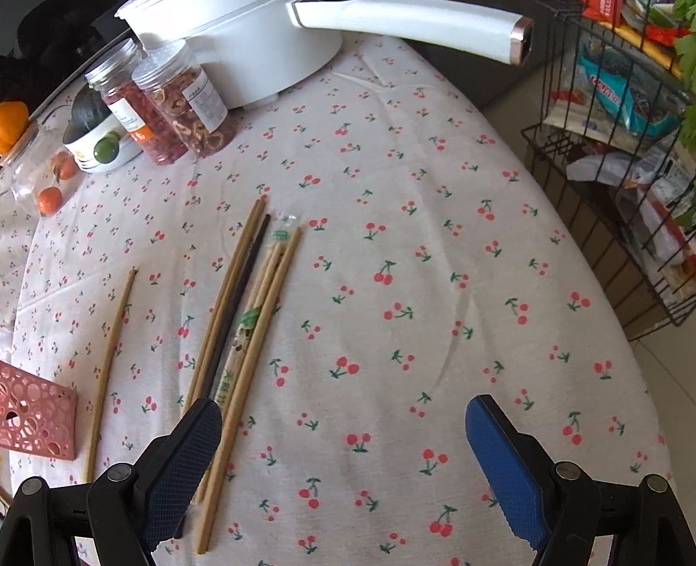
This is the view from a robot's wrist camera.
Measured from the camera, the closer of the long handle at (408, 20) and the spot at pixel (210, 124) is the long handle at (408, 20).
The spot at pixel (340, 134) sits 30 centimetres from the camera.
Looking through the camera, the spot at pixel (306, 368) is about 21 centimetres away.
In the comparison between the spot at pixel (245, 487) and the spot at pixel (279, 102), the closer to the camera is the spot at pixel (245, 487).
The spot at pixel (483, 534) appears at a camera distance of 14 centimetres.
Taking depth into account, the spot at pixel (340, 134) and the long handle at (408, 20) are 12 centimetres apart.
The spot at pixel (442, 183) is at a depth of 25 centimetres.
